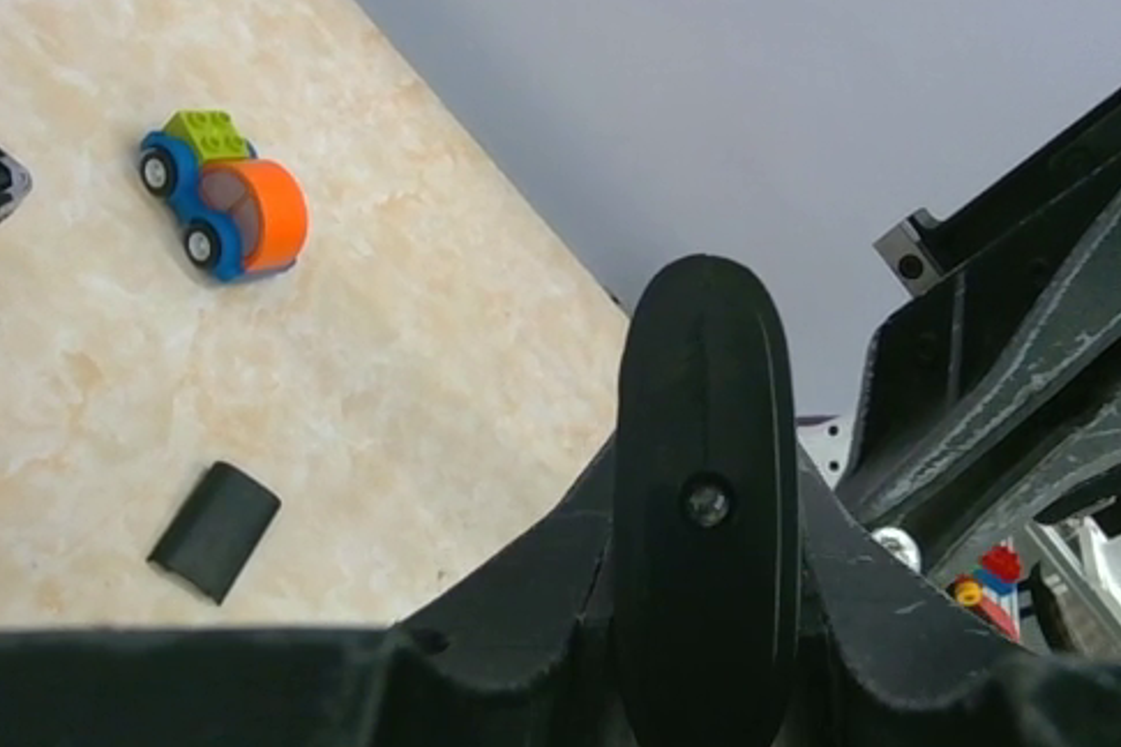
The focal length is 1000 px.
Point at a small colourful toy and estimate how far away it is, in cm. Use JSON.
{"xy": [236, 201], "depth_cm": 54.5}
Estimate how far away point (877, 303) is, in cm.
91.7
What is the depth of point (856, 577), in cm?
9.7
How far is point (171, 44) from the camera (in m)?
0.626
